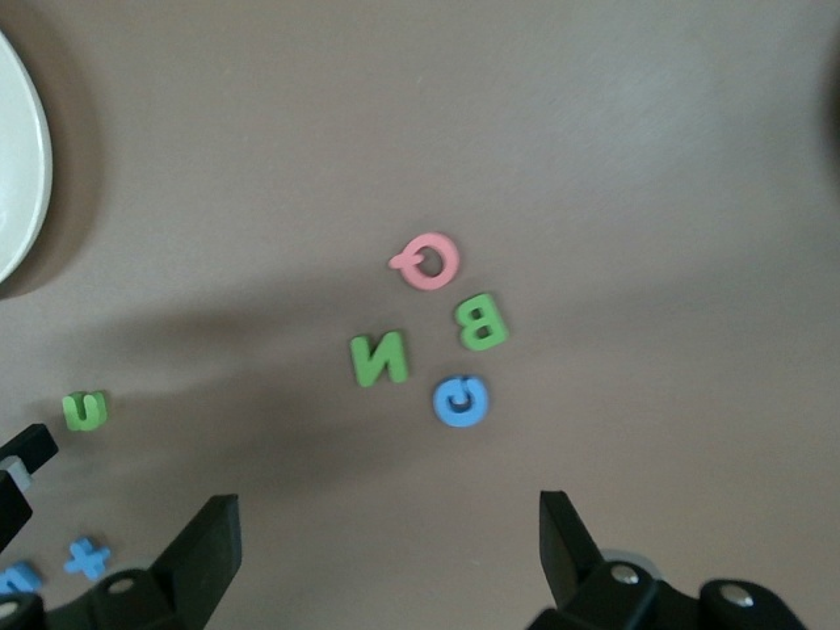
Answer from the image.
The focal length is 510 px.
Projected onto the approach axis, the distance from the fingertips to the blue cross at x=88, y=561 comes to 0.171 m.
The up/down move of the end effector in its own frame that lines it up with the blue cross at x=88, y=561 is 0.129 m down.
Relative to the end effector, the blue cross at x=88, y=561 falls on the left.
